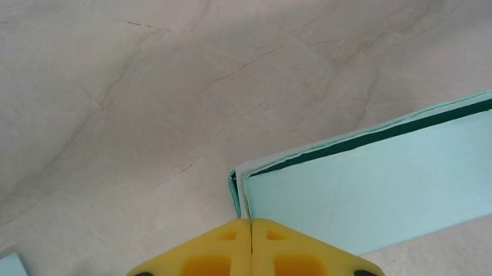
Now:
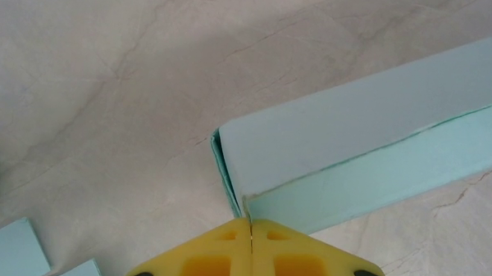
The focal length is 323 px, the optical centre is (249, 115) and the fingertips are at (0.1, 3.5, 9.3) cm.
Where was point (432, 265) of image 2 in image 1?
[409, 275]
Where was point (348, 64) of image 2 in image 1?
[323, 88]
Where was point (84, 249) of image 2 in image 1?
out of view
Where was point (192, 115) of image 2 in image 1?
[177, 144]
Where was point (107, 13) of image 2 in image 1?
[90, 47]
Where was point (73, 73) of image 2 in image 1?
[58, 107]
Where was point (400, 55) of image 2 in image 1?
[371, 78]
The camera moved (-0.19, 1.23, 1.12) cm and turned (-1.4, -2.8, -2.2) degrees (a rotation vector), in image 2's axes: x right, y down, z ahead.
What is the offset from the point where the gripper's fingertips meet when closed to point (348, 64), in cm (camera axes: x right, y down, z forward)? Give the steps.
In image 1: (323, 88)
Lens distortion: small
With the camera's turn undone = (323, 88) rotated by (1.4, 2.8, 2.2) degrees = (341, 83)
Shift in y = 83 - 64 = 19 px
Pixels from centre = 83 - 115 = -32 px
Depth = (focal length · move down - pixels from centre · move ahead) / shift = (323 · 1.23 - (-32) · 1.12) / 19 = (397.29 - (-35.84)) / 19 = 433.13 / 19 = 22.8 cm
Right of the camera = (x - centre x) · depth / focal length = (348 - 249) · 22.8 / 323 = 7.0 cm
Down from the camera = (y - centre y) · depth / focal length = (64 - 115) · 22.8 / 323 = -3.6 cm
From the fingertips = (right, down, depth) - fingertips = (7.0, -3.6, 22.8) - (0.1, 3.5, 9.3) = (6.9, -7.1, 13.5) cm
Is that point where the fingertips would close? no
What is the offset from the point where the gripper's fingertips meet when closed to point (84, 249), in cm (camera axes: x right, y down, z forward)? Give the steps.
In image 1: out of view, so can't triangulate
Depth ≈ 19.3 cm
Right of the camera ≈ -10.0 cm
Down from the camera ≈ 8.1 cm
From the fingertips = (right, down, depth) - fingertips = (-10.0, 8.1, 19.3) - (0.1, 3.5, 9.3) = (-10.1, 4.6, 10.0) cm
Is that point where the fingertips would close? no
